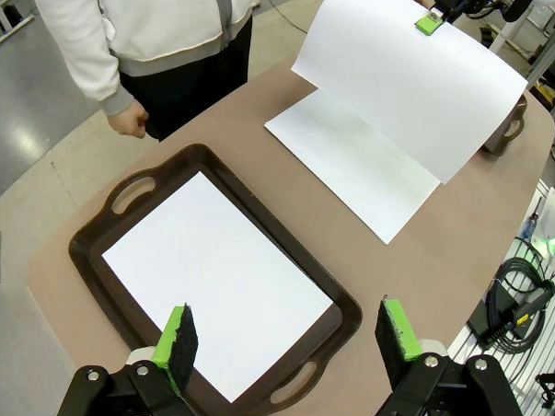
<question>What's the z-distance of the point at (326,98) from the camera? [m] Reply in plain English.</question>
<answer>The depth of the point at (326,98) is 0.621 meters.</answer>
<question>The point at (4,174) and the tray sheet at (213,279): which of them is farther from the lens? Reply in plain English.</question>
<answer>From the camera's viewpoint, the farther of the point at (4,174) and the tray sheet at (213,279) is the point at (4,174).</answer>
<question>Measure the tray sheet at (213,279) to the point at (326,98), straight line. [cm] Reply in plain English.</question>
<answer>A string stretched from the tray sheet at (213,279) to the point at (326,98) would measure 40.0 centimeters.</answer>
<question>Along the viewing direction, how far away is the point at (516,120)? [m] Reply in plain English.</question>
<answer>The point at (516,120) is at a depth of 0.646 meters.</answer>
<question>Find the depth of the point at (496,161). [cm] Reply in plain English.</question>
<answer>The point at (496,161) has a depth from the camera of 60.9 centimeters.</answer>
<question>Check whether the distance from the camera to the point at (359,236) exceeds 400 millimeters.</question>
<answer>Yes.</answer>
